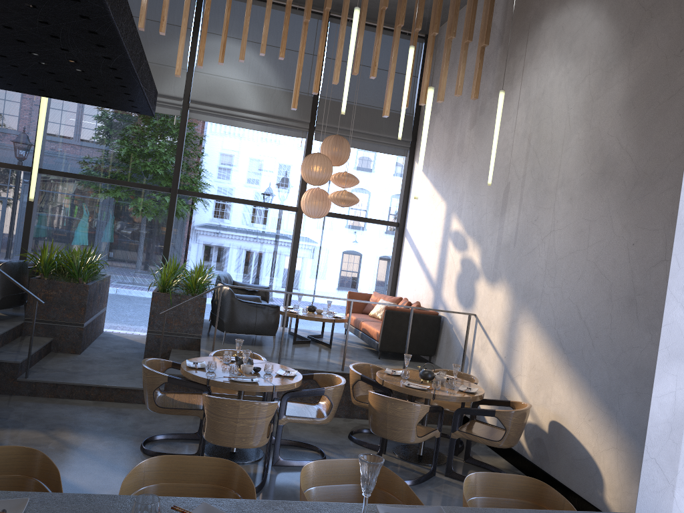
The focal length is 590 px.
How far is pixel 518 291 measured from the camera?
21.2ft

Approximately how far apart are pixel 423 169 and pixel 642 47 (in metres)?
5.00

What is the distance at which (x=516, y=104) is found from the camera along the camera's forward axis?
23.2ft

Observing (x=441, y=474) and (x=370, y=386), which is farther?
(x=370, y=386)

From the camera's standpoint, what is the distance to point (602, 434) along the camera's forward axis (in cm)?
489

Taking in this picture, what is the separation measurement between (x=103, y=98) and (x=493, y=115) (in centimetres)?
655

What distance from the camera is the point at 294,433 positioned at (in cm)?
615

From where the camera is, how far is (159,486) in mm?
2326

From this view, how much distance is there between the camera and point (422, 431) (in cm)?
534

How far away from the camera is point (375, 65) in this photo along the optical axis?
288 inches

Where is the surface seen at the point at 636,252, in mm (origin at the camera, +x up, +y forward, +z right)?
(30, 4790, 2379)

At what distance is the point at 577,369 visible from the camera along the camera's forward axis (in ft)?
17.4

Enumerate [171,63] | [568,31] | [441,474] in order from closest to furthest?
[441,474], [568,31], [171,63]

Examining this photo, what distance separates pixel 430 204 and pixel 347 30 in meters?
3.36

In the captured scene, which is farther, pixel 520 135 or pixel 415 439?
pixel 520 135

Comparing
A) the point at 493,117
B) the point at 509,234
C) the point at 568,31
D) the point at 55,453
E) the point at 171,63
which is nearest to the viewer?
the point at 55,453

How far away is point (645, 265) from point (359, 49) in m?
4.28

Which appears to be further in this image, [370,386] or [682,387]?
[370,386]

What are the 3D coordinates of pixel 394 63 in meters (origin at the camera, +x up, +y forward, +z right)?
(2.40, 7.37, 0.65)

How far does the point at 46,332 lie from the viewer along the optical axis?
746 centimetres

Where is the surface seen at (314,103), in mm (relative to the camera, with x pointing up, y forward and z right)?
(2577, 9958, -466)

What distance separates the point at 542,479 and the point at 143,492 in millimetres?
4387

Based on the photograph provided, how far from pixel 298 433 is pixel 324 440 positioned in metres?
0.30
